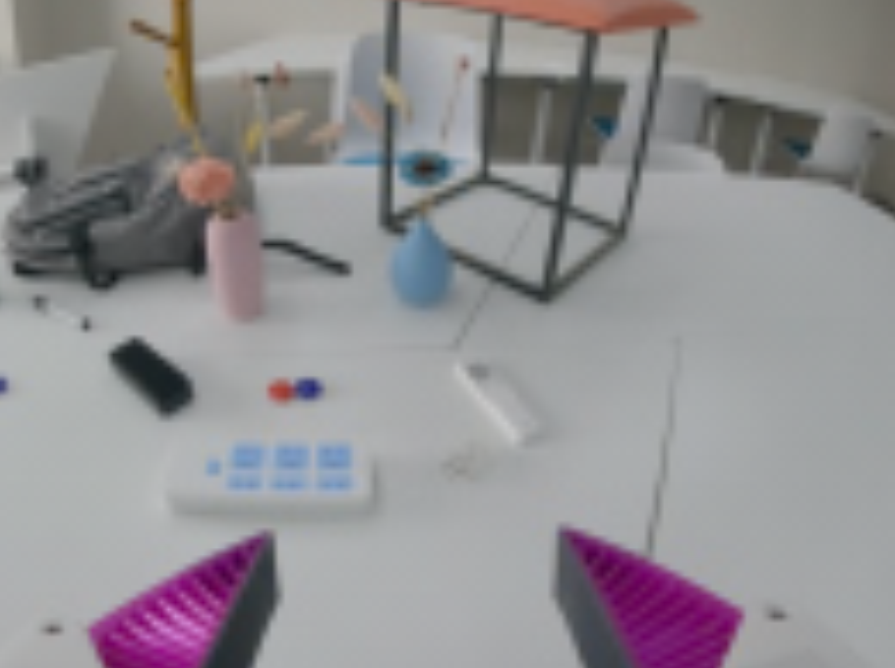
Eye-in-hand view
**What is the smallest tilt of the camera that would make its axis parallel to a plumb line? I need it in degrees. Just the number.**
53

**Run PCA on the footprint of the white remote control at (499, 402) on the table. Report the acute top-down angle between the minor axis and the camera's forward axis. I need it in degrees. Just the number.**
60

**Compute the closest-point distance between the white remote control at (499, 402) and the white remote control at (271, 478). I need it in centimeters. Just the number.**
16.6

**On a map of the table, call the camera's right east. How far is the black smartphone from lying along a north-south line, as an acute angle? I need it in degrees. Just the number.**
60

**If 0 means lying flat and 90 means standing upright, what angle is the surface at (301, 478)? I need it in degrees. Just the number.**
1

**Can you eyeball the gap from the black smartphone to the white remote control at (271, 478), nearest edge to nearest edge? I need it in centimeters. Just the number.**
9.1

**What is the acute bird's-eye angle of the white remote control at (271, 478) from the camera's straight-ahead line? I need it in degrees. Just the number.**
80

